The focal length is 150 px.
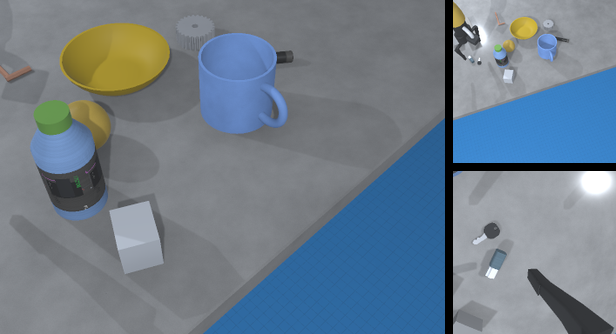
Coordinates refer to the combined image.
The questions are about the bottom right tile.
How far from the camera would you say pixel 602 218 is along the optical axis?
22.7 centimetres

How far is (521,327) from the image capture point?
24.6 cm

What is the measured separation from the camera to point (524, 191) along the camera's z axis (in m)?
0.179

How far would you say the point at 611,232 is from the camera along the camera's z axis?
0.240 metres

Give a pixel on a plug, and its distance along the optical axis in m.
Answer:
[496, 263], 0.181 m

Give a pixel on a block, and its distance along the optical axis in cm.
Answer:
(465,327), 18.5 cm

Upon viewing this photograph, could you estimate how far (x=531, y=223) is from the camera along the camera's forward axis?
0.194 metres
